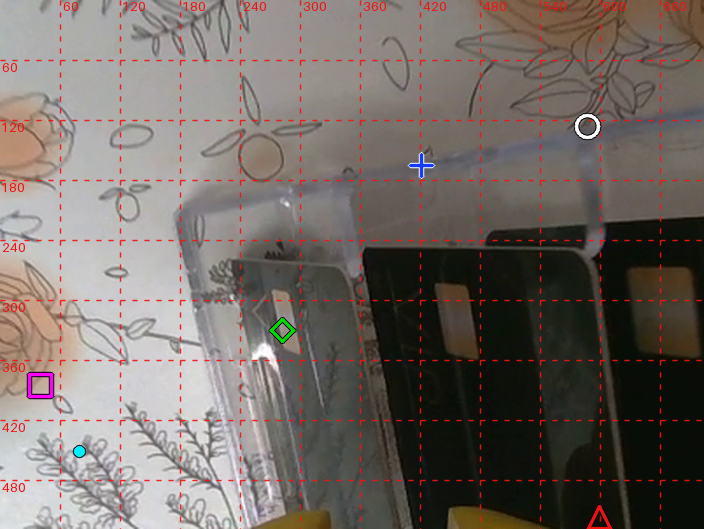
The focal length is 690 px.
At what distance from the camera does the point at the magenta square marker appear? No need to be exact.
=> About 14 centimetres.
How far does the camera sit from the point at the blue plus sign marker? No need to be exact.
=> It's roughly 14 centimetres from the lens.
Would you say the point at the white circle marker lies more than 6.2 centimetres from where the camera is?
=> yes
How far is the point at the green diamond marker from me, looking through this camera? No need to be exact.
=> Estimated at 13 centimetres.
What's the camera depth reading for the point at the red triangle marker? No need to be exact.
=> Maybe 8 centimetres.
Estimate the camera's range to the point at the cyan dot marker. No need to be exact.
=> Around 14 centimetres.
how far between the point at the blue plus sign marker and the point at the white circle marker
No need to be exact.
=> Best guess: 4 centimetres.
